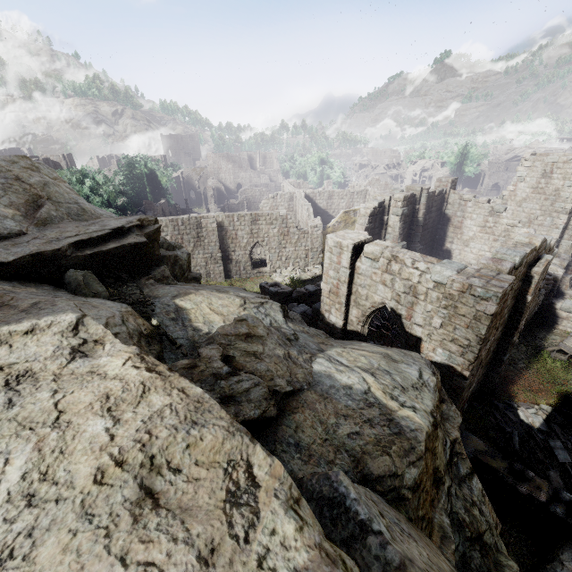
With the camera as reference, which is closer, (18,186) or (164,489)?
(164,489)

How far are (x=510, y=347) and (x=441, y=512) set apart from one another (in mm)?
10461

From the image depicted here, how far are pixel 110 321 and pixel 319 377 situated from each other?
394 cm

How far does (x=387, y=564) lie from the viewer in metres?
2.26

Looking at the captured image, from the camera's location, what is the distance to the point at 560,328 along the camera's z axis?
18125mm

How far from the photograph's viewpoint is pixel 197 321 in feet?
23.1

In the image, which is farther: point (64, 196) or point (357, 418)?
point (64, 196)

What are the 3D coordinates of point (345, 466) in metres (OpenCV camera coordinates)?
(0.80, 2.45, 3.87)

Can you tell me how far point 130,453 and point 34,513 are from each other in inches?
19.6

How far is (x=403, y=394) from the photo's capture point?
4.86 meters

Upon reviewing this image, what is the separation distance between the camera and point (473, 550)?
4777mm

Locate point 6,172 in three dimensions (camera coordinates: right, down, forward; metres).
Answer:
(-8.77, -3.55, 8.98)

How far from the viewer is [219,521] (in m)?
1.60

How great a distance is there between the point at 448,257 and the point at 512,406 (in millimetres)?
17309

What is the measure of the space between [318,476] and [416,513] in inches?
72.5

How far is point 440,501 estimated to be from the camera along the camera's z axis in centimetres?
477

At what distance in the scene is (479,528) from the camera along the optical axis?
4980 mm

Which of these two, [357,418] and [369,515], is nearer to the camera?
[369,515]

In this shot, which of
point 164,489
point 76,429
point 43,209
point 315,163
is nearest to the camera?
point 164,489

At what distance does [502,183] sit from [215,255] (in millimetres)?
67557

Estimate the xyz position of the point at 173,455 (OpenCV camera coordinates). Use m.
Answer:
(-0.76, 1.15, 1.95)

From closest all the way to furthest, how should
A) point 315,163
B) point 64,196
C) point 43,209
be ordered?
point 43,209 < point 64,196 < point 315,163

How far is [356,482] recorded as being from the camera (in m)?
3.72
